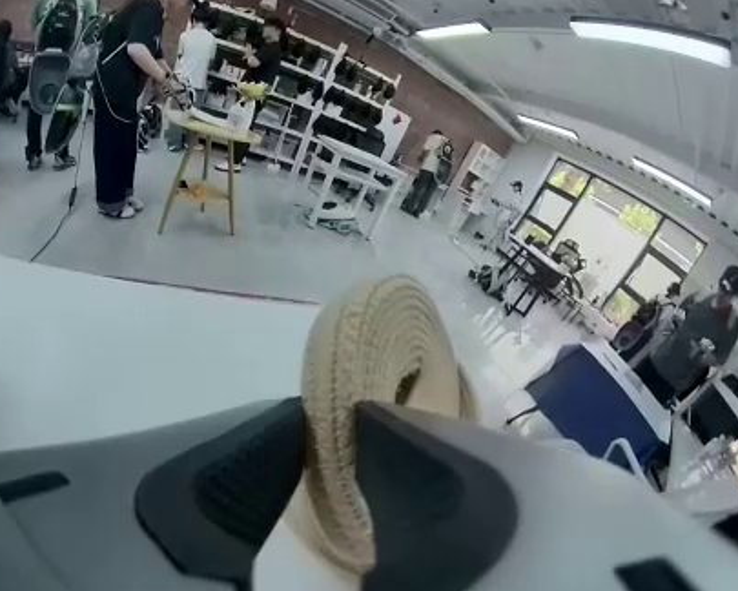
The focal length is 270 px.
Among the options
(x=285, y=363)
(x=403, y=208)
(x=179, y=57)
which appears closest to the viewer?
(x=285, y=363)

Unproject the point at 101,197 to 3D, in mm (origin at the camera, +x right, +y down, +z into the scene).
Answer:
(-1676, -591, 1186)

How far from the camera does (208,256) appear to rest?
147.8 centimetres

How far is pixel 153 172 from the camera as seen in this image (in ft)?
6.383

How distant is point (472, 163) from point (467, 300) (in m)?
3.360

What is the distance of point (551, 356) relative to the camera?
266.1cm

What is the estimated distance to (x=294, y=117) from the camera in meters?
3.331

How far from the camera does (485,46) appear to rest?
2741 millimetres

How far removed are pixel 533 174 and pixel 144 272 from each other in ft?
19.811

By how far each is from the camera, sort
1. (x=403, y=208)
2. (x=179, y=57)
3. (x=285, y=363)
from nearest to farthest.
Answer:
(x=285, y=363), (x=179, y=57), (x=403, y=208)

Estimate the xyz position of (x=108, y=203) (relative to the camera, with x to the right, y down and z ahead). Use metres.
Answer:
(-1.640, -0.561, 1.225)

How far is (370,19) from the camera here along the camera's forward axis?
279.0cm

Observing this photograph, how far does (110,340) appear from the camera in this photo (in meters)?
0.192

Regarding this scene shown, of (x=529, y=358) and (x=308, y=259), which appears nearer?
(x=308, y=259)

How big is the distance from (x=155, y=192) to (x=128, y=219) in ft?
1.744

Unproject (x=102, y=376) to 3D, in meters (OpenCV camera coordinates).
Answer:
(-0.222, 0.076, 0.168)

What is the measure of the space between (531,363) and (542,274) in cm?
154.8

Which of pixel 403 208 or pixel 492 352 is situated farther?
pixel 403 208

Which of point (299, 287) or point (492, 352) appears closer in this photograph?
point (299, 287)

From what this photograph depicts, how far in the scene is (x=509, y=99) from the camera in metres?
3.683

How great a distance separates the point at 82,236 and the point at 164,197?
0.800 metres

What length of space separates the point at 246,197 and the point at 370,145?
7.464ft

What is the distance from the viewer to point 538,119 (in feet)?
12.223
